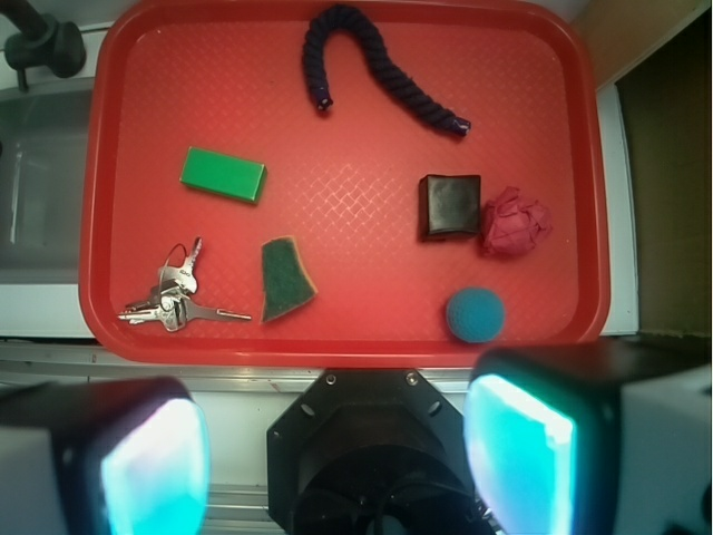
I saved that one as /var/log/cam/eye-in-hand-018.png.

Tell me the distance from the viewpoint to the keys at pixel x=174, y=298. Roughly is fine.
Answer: 0.29 m
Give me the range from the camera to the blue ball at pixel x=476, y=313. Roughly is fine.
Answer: 0.28 m
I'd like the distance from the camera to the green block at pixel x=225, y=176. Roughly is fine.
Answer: 0.30 m
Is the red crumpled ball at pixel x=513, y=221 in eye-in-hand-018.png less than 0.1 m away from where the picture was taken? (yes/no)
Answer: No
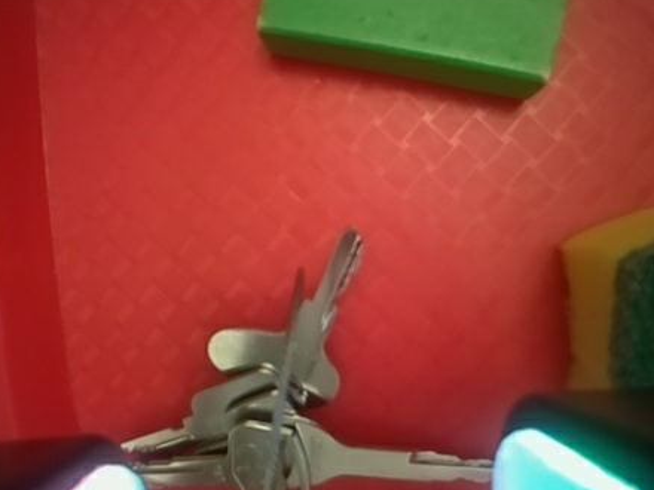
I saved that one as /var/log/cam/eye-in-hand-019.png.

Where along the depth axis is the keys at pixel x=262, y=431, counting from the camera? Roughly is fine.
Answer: 0.12 m
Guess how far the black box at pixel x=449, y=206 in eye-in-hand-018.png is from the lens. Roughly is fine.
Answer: 0.29 m
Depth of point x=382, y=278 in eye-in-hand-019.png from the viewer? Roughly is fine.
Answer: 0.13 m
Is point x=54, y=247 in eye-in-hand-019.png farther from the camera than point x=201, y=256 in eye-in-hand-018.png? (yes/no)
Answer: No
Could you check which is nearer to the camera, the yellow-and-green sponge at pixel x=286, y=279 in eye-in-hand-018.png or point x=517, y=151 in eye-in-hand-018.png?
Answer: The yellow-and-green sponge at pixel x=286, y=279 in eye-in-hand-018.png
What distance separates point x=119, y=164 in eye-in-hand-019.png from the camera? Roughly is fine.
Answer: 0.14 m
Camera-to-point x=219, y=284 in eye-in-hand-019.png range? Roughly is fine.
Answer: 0.13 m
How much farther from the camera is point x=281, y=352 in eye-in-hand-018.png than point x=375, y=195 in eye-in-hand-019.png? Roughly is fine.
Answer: 0.15 m
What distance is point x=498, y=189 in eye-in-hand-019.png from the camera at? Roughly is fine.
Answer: 0.12 m
